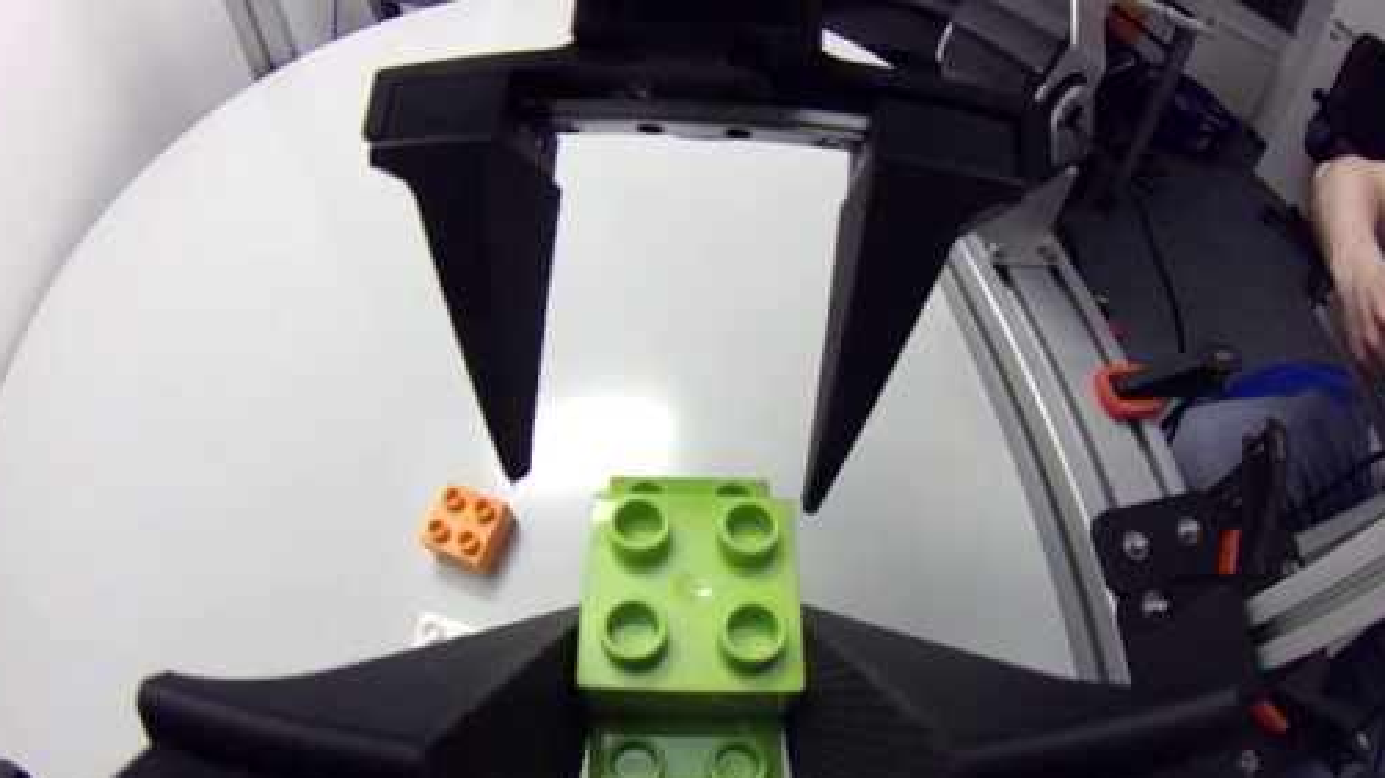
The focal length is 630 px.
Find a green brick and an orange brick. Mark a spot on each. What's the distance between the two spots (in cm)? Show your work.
Green brick: pixel (691, 633), depth ≈ 8.6 cm
Orange brick: pixel (470, 525), depth ≈ 26.2 cm
Difference across the image ≈ 9.4 cm
Depth difference = 26.2 - 8.6 = 17.6 cm
Straight-line distance = √(difference across the image² + depth difference²) = √(9.4² + 17.6²) = 20.0 cm
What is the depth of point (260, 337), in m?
0.347
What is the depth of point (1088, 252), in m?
1.407
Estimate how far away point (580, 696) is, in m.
0.087
